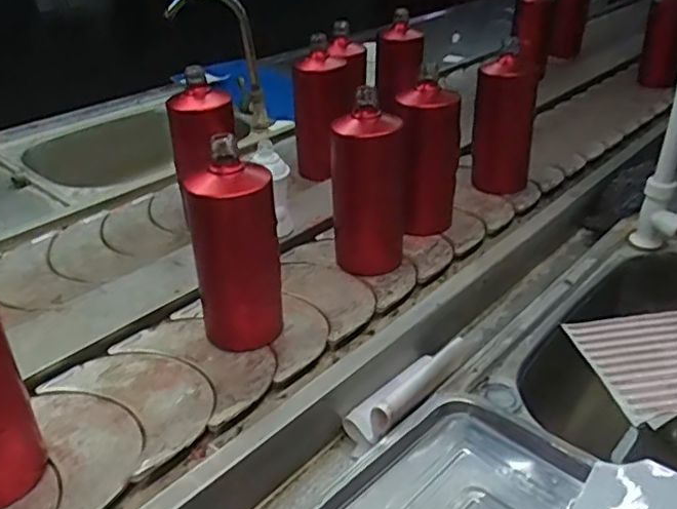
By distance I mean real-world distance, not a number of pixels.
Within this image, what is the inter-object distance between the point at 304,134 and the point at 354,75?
14.0cm

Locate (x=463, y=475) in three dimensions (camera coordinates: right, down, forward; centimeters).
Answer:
(10.3, 18.3, 53.0)

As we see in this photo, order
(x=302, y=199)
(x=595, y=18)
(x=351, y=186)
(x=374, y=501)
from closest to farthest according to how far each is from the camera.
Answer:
(x=374, y=501), (x=351, y=186), (x=302, y=199), (x=595, y=18)

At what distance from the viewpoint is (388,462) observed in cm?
54.6

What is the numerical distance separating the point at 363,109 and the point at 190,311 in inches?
11.57

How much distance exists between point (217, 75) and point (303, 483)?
1179 millimetres

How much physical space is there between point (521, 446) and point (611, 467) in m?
0.073

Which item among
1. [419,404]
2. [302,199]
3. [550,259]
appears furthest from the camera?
[302,199]

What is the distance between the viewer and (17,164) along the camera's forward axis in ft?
3.826

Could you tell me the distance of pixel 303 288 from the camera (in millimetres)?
757

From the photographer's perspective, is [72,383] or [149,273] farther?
[149,273]

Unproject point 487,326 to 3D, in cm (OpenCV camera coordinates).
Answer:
(17.8, 8.6, 76.6)

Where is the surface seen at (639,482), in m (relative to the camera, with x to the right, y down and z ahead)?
(0.227, 0.172, 0.486)

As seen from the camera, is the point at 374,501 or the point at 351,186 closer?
the point at 374,501

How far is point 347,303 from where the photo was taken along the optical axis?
0.715 meters

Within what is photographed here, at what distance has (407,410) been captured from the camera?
1.959 ft

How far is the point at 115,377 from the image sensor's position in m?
0.622

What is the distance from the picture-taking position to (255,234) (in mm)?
617

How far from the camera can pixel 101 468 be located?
20.46 inches

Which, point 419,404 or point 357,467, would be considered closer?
point 357,467

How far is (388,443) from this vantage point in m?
0.561

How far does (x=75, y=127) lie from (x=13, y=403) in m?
0.920

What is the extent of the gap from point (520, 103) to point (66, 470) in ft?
2.344
